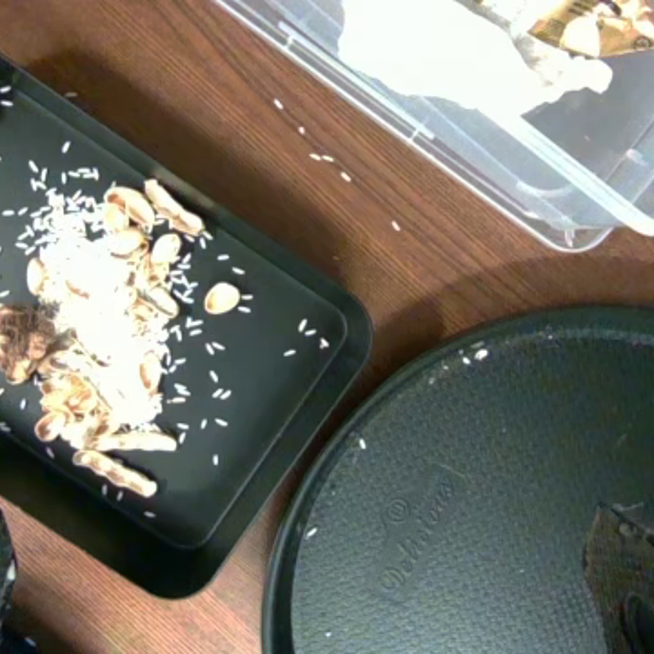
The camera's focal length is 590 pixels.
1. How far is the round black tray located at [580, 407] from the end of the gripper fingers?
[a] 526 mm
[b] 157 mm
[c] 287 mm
c
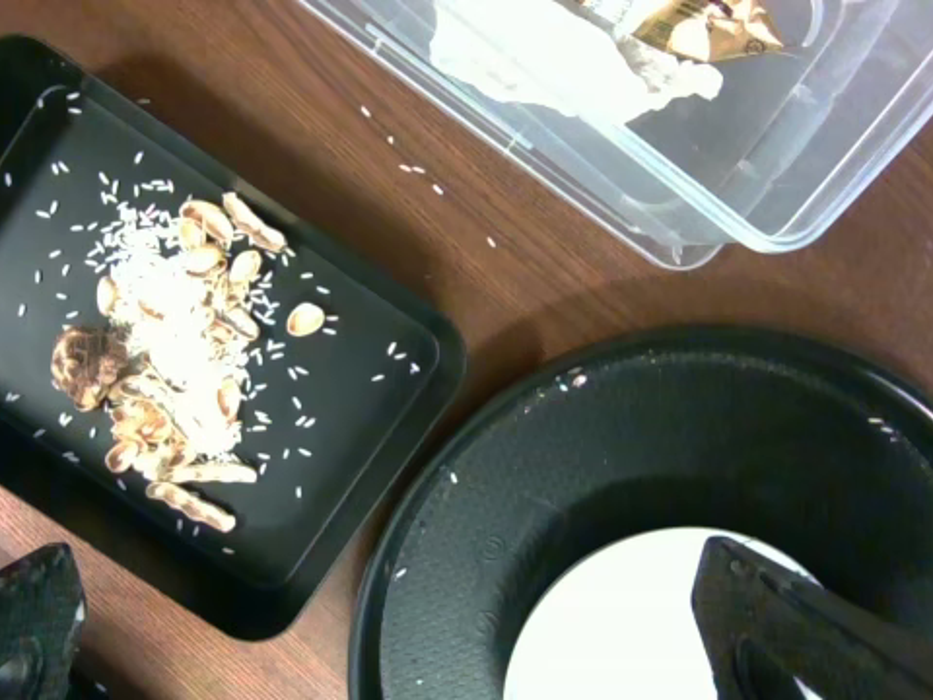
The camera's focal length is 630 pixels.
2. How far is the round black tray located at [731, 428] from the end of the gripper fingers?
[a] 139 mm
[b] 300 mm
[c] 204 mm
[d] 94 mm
b
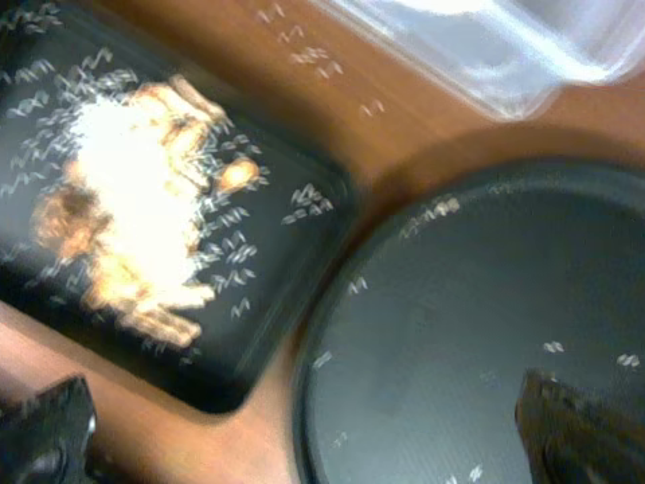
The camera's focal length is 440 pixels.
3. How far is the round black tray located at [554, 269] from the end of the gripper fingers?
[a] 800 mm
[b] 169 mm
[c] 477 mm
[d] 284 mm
d
